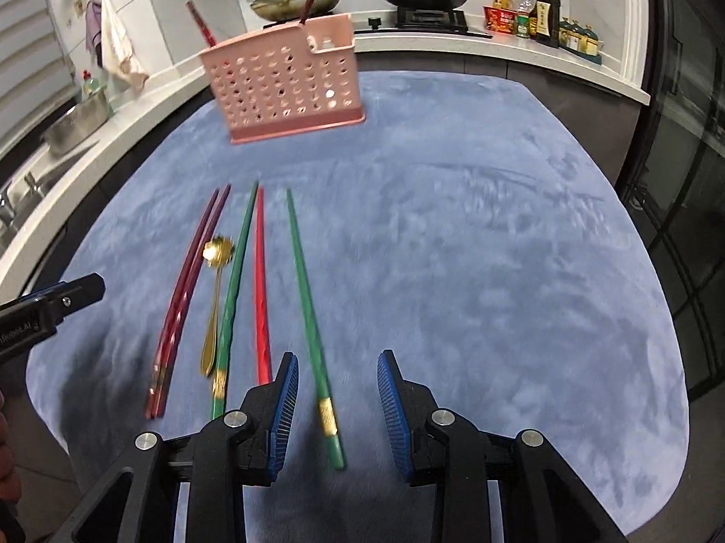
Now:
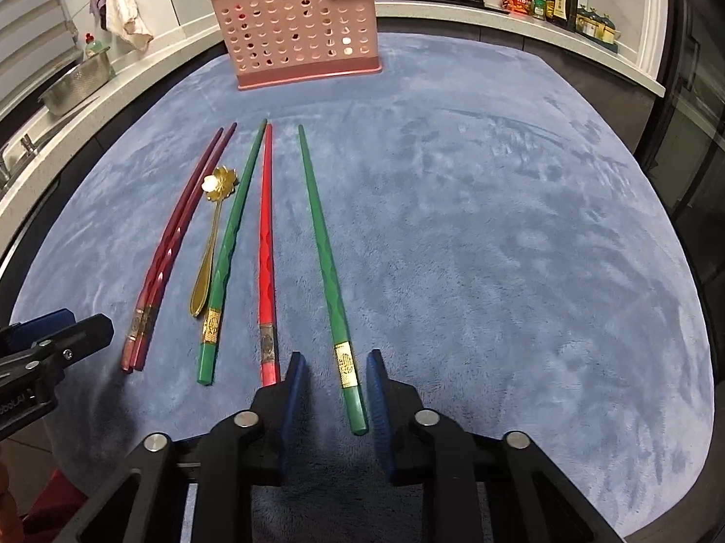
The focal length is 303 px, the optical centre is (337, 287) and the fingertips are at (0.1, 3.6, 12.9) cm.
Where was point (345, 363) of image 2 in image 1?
[327, 415]
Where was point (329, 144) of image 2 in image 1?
[314, 209]
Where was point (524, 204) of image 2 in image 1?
[490, 262]
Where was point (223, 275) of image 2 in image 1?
[226, 339]
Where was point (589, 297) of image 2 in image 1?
[547, 345]
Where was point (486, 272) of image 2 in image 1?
[448, 333]
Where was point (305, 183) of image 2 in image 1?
[292, 252]
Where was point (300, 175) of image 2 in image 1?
[289, 244]
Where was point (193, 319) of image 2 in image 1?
[204, 377]
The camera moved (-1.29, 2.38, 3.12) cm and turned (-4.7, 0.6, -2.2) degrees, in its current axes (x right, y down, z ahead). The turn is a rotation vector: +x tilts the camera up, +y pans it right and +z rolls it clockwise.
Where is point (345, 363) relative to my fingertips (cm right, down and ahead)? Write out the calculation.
Match in image 1: (327, 415)
Lens distortion: small
With the camera's turn undone = (327, 415) rotated by (4.7, -0.6, 2.2) degrees = (320, 386)
Parallax in x = 320 − 345 = -25 px
Pixels from centre = 320 − 337 = -17 px
Depth = (focal length × move right − pixels from centre × move ahead) ÷ parallax = (303 × (-1.29) − (-17) × 3.12) ÷ (-25) = (-390.87 − (-53.04)) ÷ (-25) = -337.83 ÷ (-25) = 13.5 cm
Right of the camera = (x − centre x) × depth ÷ focal length = (345 − 337) × 13.5 ÷ 303 = 0.4 cm
Down from the camera = (y − centre y) × depth ÷ focal length = (363 − 287) × 13.5 ÷ 303 = 3.4 cm
From the fingertips = (right, down, depth) − fingertips = (0.4, 3.4, 13.5) − (0.1, 3.6, 12.9) = (0.3, -0.2, 0.6) cm
Is that point where the fingertips would close? maybe
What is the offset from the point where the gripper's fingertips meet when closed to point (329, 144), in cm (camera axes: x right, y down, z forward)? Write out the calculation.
Match in image 1: (314, 209)
Lens distortion: too large to triangulate
Estimated depth ≈ 21.8 cm
Right of the camera ≈ -0.6 cm
Down from the camera ≈ -11.2 cm
From the fingertips = (right, down, depth) − fingertips = (-0.6, -11.2, 21.8) − (0.1, 3.6, 12.9) = (-0.7, -14.8, 8.9) cm
Is that point where the fingertips would close? no
